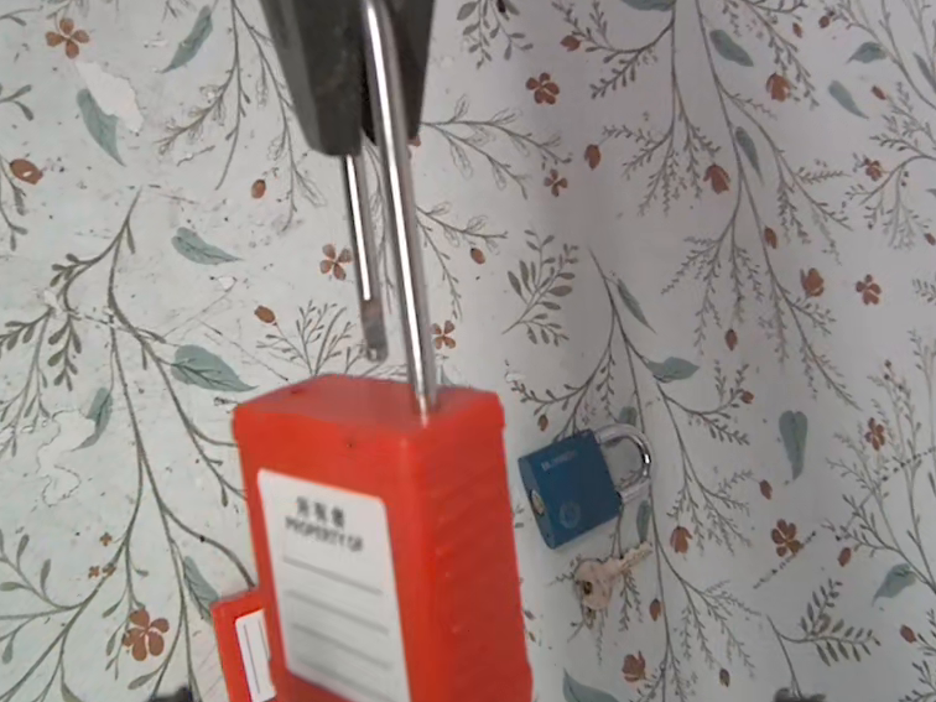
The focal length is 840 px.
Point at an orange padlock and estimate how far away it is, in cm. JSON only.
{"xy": [375, 472], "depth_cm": 10.5}
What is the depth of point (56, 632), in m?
0.28
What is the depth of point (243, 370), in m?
0.33
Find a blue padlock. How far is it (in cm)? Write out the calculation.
Pixel: (573, 488)
Edges: (568, 436), (609, 522)
Size in the image = sqrt((609 - 568)**2 + (522 - 436)**2) = 95 px
Actual size ~ 3.9 cm
Depth = focal length * actual size / size in the image = 840 * 3.9 / 95 = 34.5 cm
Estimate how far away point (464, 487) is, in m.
0.11
